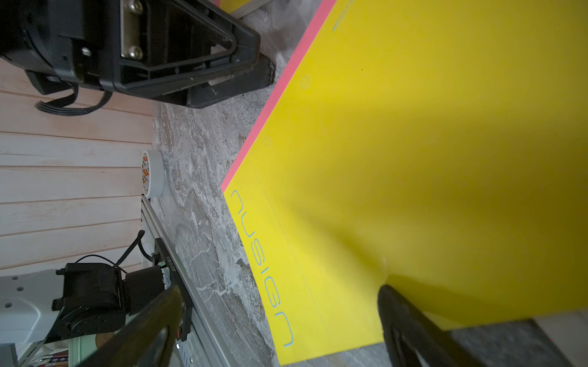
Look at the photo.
If the tape roll were pushed directly toward the centre of the photo, which way would it move in the image, left or right?
Answer: Right.
Is more or less of the tape roll found on the photo's right half than on its left half?
Answer: Less.
